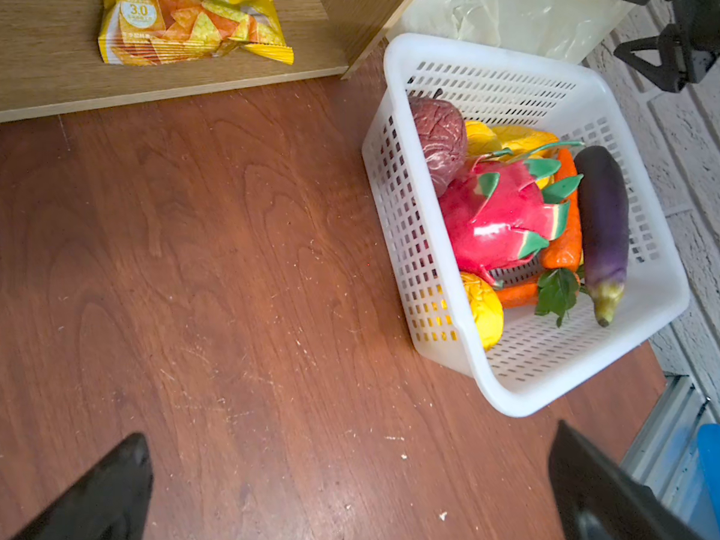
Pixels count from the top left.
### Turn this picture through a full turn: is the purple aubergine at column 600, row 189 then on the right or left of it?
right

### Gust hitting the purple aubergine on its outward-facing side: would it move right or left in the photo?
left

